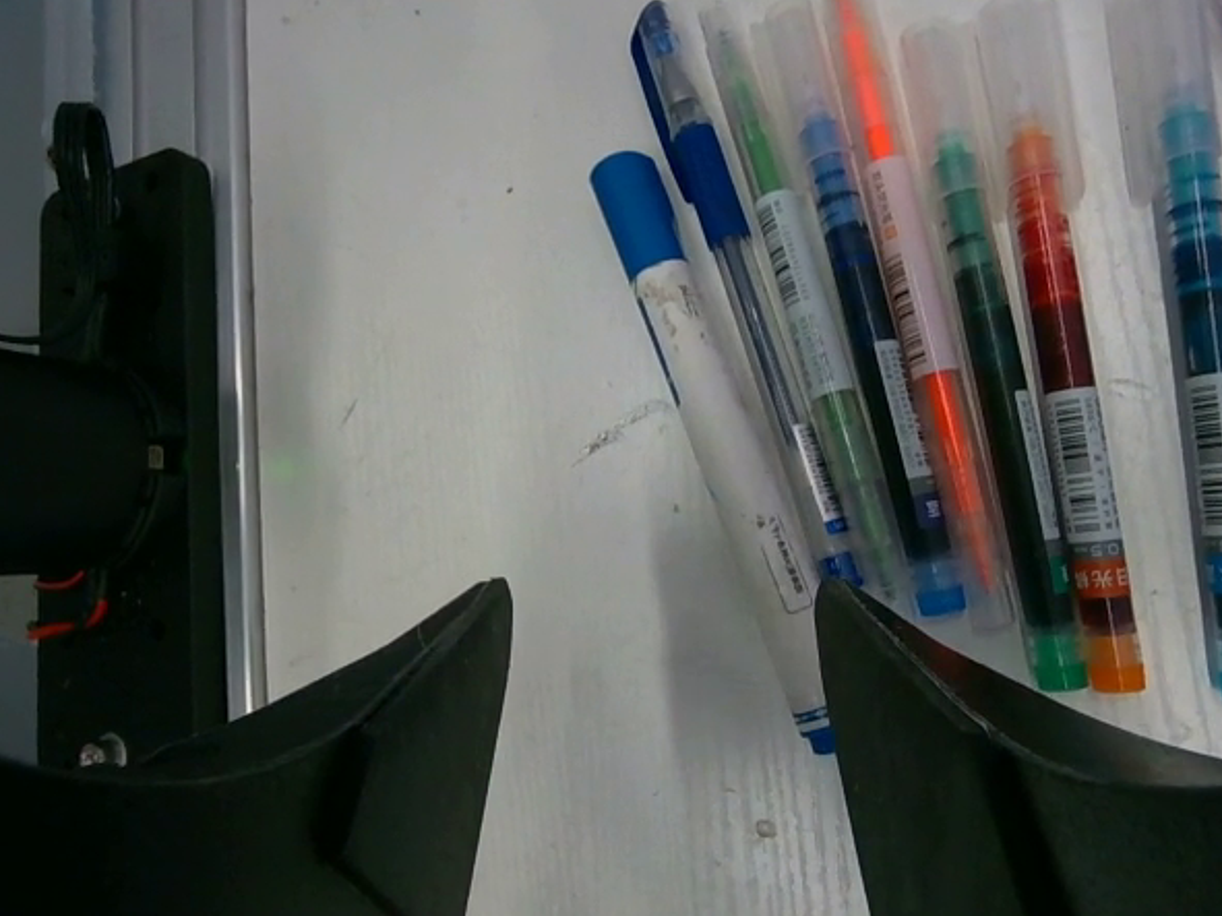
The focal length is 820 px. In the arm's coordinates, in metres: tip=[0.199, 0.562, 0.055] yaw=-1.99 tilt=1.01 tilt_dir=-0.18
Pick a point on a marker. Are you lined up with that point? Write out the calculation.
Marker: at (739, 468)
Where the gripper would land if lowered vertically: (725, 554)
Gap right in the picture: about 0.006 m
Gap up in the picture: about 0.019 m
Picture right, in the arm's axes = (cos(yaw), sin(yaw)) = (cos(-1.99), sin(-1.99)) = (-0.407, -0.913)
Picture up, in the arm's axes = (-sin(yaw), cos(yaw)) = (0.913, -0.407)
Move = gap right * picture right + gap up * picture up = 0.006 * (-0.407, -0.913) + 0.019 * (0.913, -0.407) = (0.015, -0.013) m
Goal = tip + move = (0.199, 0.562) + (0.015, -0.013) = (0.214, 0.549) m
Length of the move = sqrt(0.015^2 + (-0.013)^2) = 0.01985 m
Lined up (within 0.02 m)? 0.01985 < 0.02, so yes
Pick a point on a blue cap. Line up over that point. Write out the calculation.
Blue cap: at (627, 185)
Where the gripper would land if lowered vertically: (725, 554)
Gap right in the picture: about -0.020 m
Gap up in the picture: about 0.087 m
Picture right, in the arm's axes = (cos(yaw), sin(yaw)) = (cos(-1.99), sin(-1.99)) = (-0.407, -0.913)
Picture up, in the arm's axes = (-sin(yaw), cos(yaw)) = (0.913, -0.407)
Move = gap right * picture right + gap up * picture up = -0.020 * (-0.407, -0.913) + 0.087 * (0.913, -0.407) = (0.088, -0.017) m
Goal = tip + move = (0.199, 0.562) + (0.088, -0.017) = (0.287, 0.545) m
Length of the move = sqrt(0.088^2 + (-0.017)^2) = 0.090 m
Lined up already (within 0.02 m)? 0.090 >= 0.02, so no
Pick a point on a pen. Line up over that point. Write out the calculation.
Pen: at (1018, 25)
Where the gripper would land if lowered vertically: (725, 554)
Gap right in the picture: about 0.066 m
Gap up in the picture: about 0.112 m
Picture right, in the arm's axes = (cos(yaw), sin(yaw)) = (cos(-1.99), sin(-1.99)) = (-0.407, -0.913)
Picture up, in the arm's axes = (-sin(yaw), cos(yaw)) = (0.913, -0.407)
Move = gap right * picture right + gap up * picture up = 0.066 * (-0.407, -0.913) + 0.112 * (0.913, -0.407) = (0.075, -0.106) m
Goal = tip + move = (0.199, 0.562) + (0.075, -0.106) = (0.274, 0.456) m
Length of the move = sqrt(0.075^2 + (-0.106)^2) = 0.130 m
Lined up already (within 0.02 m)? 0.130 >= 0.02, so no
